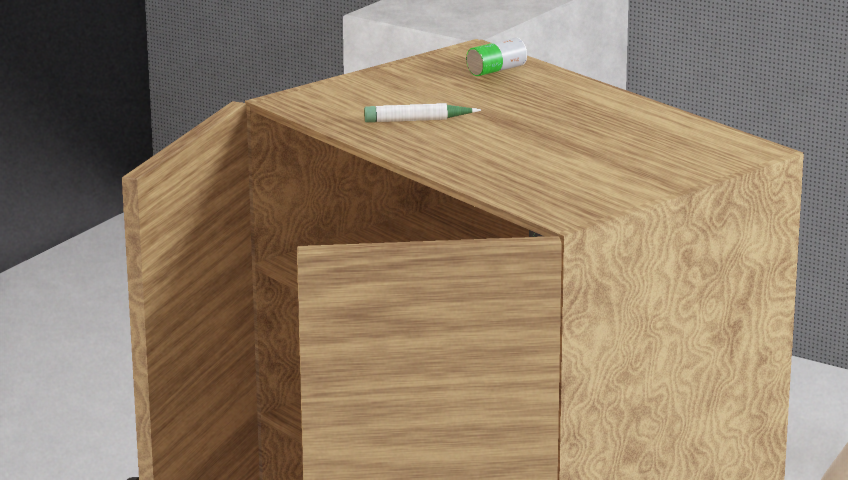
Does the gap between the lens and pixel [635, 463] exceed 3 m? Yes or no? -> No.
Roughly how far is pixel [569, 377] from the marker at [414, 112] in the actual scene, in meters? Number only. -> 0.30
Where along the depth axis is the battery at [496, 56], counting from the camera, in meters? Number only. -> 2.17
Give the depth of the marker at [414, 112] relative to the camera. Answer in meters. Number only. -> 2.06
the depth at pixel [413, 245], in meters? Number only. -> 1.81
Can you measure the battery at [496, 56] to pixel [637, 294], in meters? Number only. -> 0.35
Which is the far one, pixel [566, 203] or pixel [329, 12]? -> pixel [329, 12]
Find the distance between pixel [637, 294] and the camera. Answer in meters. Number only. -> 1.90
